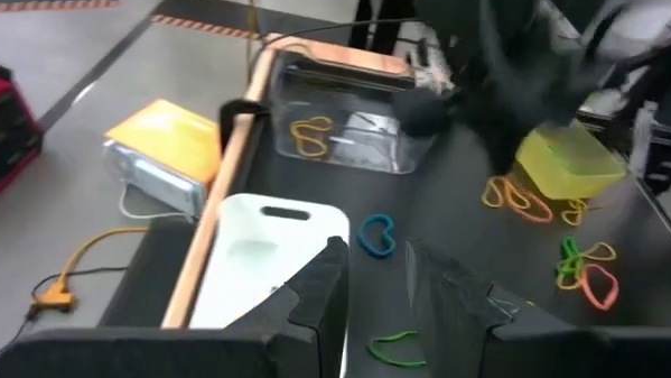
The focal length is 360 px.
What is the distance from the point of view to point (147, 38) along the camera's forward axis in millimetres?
2255

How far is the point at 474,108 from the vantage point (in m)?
0.288

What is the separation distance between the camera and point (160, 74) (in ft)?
6.682

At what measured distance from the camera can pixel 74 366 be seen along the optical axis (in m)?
0.037

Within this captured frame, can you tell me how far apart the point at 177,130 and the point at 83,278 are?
1.999ft

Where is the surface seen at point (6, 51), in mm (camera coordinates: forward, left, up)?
(1947, 1731, 725)

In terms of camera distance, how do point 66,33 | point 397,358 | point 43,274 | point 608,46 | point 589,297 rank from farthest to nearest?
point 66,33 > point 43,274 > point 589,297 > point 397,358 > point 608,46

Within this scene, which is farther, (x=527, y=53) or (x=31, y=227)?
(x=31, y=227)

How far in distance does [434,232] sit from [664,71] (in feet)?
1.862

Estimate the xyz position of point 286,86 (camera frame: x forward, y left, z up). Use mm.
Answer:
(683, 92, 191)

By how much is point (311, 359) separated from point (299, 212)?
373mm

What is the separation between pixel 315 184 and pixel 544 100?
0.349 m

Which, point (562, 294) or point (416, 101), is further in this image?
point (562, 294)

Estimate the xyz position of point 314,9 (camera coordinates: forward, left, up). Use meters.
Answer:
(2.702, 0.157, 1.335)

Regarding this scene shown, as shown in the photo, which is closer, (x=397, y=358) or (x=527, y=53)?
(x=527, y=53)

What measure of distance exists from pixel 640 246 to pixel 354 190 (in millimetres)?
475

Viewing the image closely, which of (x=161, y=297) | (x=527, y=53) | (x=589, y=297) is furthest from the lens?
(x=161, y=297)

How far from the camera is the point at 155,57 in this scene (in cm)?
214.3

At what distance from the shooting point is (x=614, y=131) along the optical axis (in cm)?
75.5

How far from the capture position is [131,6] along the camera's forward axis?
2.488 m

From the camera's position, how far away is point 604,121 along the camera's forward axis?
77.3 cm

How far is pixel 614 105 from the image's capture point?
2.505 feet

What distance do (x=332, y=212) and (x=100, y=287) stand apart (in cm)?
116.1
